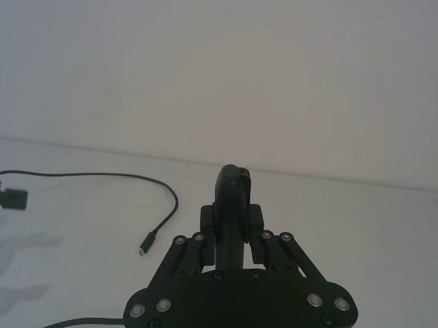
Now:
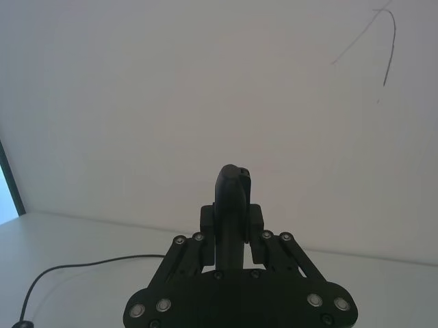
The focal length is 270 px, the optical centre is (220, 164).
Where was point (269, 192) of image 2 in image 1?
[254, 112]
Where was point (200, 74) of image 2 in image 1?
out of view
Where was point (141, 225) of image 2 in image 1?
[107, 149]
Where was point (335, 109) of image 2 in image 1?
[335, 22]
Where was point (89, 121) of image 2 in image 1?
[44, 16]
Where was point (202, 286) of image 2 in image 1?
on the gripper
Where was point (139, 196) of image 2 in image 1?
[106, 114]
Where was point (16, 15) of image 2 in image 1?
out of view
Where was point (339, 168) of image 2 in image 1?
[329, 88]
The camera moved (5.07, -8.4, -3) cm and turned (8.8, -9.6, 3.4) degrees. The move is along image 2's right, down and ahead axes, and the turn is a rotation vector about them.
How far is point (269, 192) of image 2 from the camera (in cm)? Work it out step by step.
Same point in image 1: (254, 112)
Lens distortion: small
With the camera's turn undone = (254, 112) rotated by (-8.8, 9.6, -3.4) degrees = (298, 150)
Parallax in y = 150 - 192 = -42 px
Pixels from centre = 150 - 164 = -14 px
Depth = (focal length × move down - pixels from centre × move ahead) / parallax = (270 × (-8.4) - (-14) × (-3)) / (-42) = (-2268 - 42) / (-42) = -2310 / (-42) = 55.0 cm
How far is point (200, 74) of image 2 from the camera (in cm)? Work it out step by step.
Same point in image 1: out of view, so can't triangulate
Depth by eye ≈ 51.4 cm
